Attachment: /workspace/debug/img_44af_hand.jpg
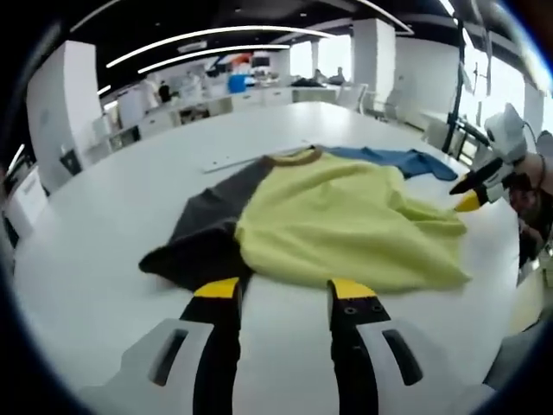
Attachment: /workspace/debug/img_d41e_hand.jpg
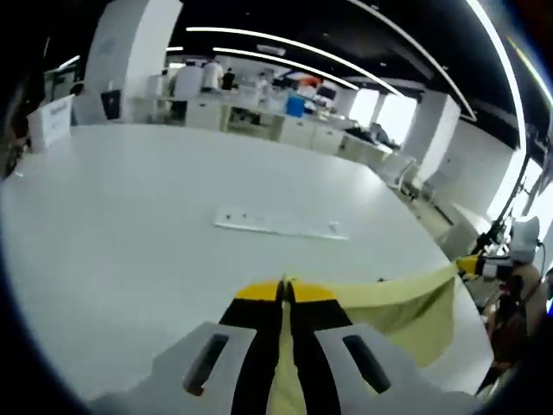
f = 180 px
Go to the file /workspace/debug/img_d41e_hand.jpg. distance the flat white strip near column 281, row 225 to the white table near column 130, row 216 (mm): 303
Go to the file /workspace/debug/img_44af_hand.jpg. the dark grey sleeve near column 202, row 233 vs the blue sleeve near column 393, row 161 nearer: dark grey sleeve
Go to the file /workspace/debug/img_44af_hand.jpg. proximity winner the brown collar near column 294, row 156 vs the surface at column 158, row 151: brown collar near column 294, row 156
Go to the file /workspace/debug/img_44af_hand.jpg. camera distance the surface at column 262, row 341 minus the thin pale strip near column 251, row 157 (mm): -259
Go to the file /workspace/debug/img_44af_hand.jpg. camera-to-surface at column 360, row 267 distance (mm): 177
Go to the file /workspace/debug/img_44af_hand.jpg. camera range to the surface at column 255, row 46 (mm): 4489
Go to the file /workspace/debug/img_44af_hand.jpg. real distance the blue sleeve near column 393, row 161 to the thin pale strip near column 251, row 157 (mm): 326
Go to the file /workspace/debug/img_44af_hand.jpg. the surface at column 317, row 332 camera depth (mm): 130
